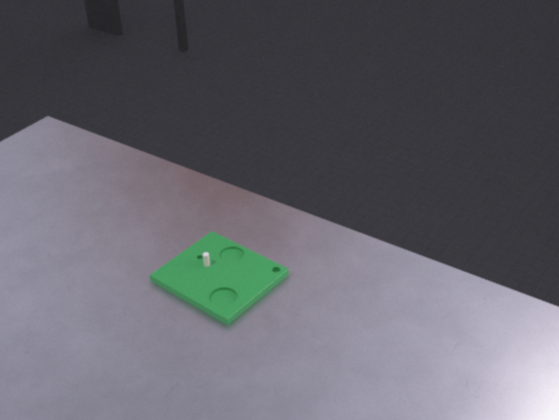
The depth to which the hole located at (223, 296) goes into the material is 0.5 centimeters.
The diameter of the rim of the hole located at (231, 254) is 3.7 centimeters.
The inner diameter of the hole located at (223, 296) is 3.9 centimeters.
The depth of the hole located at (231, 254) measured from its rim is 0.4 centimeters.
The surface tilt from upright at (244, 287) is 90°.
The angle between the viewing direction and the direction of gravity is 55°.
